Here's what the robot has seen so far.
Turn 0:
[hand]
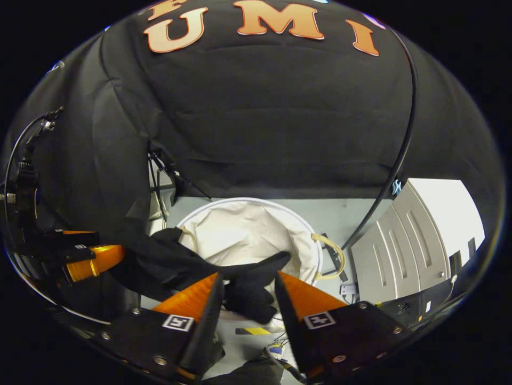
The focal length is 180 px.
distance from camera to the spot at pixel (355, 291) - 27.9in
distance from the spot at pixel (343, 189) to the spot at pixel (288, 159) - 20.3in
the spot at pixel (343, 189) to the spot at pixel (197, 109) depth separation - 16.9in
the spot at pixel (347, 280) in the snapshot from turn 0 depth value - 30.0in
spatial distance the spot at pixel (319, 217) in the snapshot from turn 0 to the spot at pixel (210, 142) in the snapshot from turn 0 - 33.9in
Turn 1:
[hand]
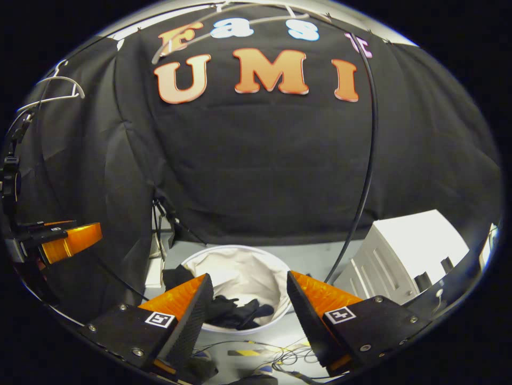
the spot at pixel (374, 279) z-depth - 18.7in
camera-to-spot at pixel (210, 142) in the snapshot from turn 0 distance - 33.8in
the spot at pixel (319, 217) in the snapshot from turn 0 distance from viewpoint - 42.6in
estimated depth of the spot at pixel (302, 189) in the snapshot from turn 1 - 41.1in
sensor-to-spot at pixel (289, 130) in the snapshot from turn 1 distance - 33.5in
